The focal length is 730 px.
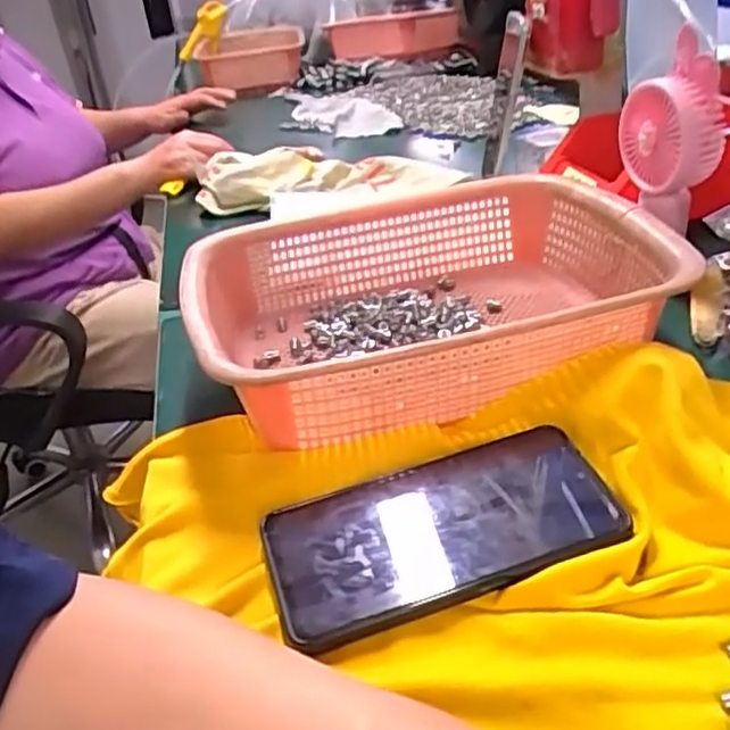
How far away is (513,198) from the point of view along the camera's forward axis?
55.8 centimetres

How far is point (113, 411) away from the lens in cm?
115.0

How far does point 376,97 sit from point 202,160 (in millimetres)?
483

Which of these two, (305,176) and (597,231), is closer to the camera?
(597,231)

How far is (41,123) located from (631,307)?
3.119 feet

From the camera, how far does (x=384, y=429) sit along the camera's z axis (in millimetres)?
405

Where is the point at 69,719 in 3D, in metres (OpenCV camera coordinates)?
(-0.090, 0.108, 0.221)

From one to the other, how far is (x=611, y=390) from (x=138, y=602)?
0.814 feet

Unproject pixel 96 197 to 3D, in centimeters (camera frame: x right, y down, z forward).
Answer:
(-34.7, -21.7, 93.9)

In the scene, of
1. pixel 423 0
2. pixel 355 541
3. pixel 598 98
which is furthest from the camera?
pixel 423 0

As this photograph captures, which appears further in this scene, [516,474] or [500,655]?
[516,474]

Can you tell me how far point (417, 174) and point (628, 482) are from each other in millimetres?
536

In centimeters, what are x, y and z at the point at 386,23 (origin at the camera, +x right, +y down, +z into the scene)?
(3.7, -60.8, 129.4)

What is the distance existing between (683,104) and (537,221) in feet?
0.435

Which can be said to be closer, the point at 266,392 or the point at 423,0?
the point at 266,392

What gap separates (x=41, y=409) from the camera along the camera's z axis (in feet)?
3.869

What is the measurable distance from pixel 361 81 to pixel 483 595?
119.2 centimetres

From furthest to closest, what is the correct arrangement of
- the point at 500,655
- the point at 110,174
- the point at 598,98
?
the point at 110,174 > the point at 598,98 > the point at 500,655

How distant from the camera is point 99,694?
0.223 meters

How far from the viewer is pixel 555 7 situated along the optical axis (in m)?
0.656

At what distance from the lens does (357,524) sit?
34.5 cm

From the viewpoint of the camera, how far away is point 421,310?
49.4 centimetres

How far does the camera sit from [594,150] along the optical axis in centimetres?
68.3
